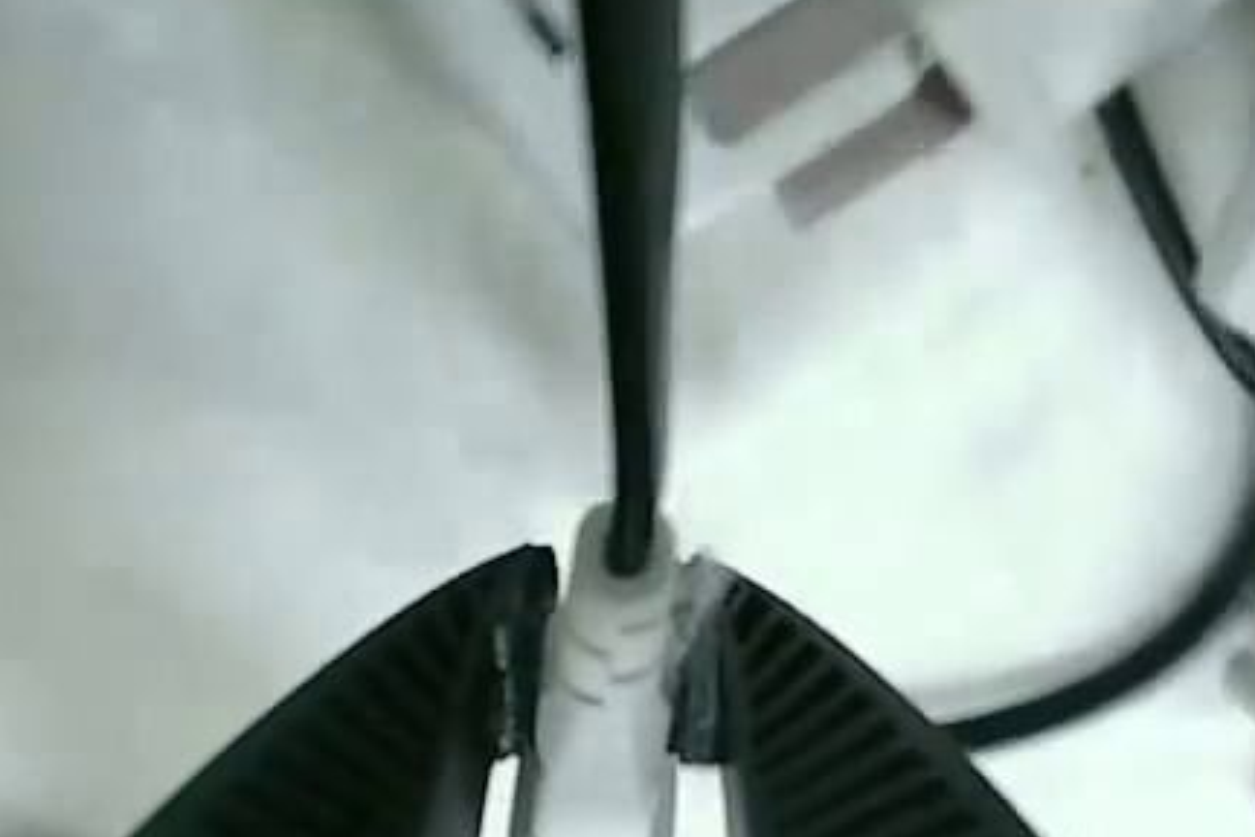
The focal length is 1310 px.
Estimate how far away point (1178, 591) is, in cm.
14.0
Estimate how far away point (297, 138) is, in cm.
12.1
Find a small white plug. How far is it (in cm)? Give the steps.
Location: (596, 783)
Opposite edges: (541, 687), (668, 695)
Apparent size = sqrt((668 - 541)^2 + (695 - 687)^2) = 127 px
Actual size ≈ 1.1 cm
Depth = focal length * actual size / apparent size = 1310 * 1.1 / 127 = 11.3 cm
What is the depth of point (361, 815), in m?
0.09
